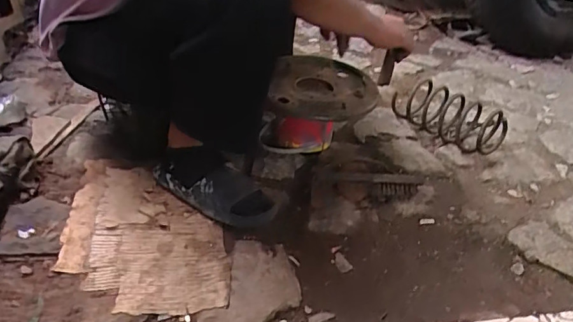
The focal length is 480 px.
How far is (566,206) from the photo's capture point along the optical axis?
1.074 metres

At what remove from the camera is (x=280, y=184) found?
107.5 centimetres

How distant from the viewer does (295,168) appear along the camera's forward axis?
1145mm

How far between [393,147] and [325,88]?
23.5 cm

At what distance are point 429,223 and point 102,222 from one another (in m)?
0.656

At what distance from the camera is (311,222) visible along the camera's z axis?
98.6 cm

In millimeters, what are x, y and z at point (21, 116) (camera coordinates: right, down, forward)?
(-626, -106, 1144)

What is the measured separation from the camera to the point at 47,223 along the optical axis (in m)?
0.916

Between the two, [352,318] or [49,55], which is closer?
[352,318]

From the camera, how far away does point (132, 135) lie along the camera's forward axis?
3.983 ft

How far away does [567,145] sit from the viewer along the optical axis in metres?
1.290

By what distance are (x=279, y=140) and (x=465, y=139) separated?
494 mm

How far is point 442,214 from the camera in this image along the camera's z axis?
103.5 cm

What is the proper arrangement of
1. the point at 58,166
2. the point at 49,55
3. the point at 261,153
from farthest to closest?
the point at 261,153
the point at 58,166
the point at 49,55

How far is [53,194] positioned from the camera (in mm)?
984

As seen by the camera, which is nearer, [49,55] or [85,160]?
[49,55]

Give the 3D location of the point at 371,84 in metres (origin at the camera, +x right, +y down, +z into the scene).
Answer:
(0.194, -0.175, 1.108)

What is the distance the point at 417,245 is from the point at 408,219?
0.075m

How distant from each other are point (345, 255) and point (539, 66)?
1.182 m

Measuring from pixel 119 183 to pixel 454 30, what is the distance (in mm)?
1414

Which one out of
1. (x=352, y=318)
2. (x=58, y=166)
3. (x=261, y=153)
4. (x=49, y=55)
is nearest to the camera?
(x=352, y=318)

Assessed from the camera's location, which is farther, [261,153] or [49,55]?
[261,153]

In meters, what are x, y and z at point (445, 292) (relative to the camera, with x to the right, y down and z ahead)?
(0.288, 0.238, 0.876)
